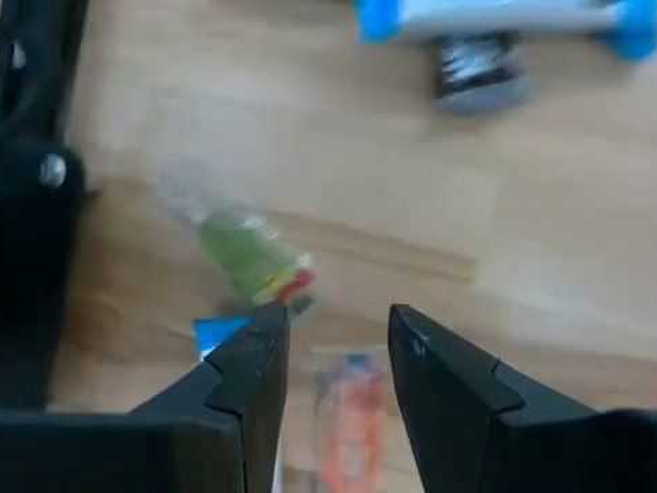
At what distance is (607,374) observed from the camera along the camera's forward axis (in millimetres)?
174

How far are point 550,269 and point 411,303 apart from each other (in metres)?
0.054

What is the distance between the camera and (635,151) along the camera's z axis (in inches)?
6.57

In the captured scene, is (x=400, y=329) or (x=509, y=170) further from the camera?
(x=509, y=170)

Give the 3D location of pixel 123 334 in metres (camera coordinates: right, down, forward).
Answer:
(-0.088, 0.038, 0.185)

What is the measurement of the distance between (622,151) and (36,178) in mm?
215

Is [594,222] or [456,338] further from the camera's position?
[594,222]

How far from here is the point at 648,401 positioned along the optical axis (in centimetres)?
17.4

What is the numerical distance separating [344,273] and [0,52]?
161 millimetres

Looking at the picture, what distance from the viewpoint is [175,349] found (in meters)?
0.184

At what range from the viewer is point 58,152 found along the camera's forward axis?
15.7 cm

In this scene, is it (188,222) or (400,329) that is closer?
(400,329)

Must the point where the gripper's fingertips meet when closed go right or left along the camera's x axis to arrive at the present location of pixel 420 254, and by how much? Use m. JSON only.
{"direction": "right", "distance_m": 0.032}

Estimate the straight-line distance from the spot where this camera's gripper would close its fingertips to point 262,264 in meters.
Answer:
0.077

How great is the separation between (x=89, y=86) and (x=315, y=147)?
0.099m

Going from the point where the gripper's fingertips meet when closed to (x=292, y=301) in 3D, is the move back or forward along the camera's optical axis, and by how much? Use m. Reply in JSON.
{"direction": "forward", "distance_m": 0.069}

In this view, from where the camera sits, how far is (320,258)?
0.581 feet

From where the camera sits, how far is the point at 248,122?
176mm

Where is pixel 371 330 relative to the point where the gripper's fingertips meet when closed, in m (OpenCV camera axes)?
(0.013, 0.013, 0.068)

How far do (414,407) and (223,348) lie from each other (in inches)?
1.58

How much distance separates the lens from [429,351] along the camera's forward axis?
0.263 feet

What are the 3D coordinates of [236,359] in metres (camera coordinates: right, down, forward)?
(-0.016, 0.019, 0.073)

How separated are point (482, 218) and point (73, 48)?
0.587 ft

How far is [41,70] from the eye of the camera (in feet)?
0.555

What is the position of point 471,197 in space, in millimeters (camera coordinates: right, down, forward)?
(54, -18, 172)
